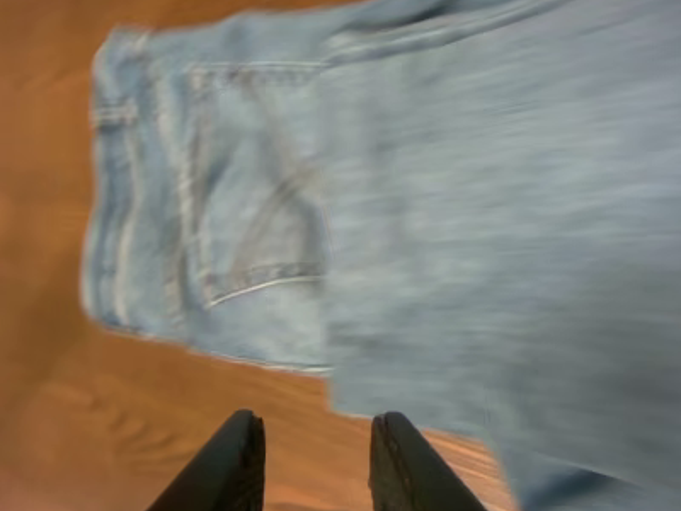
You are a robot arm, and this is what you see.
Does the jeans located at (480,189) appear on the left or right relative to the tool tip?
right
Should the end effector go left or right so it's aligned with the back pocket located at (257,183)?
left
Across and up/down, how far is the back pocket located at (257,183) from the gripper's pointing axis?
left: 0.038 m, then down: 0.043 m
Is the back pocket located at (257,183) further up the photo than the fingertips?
yes
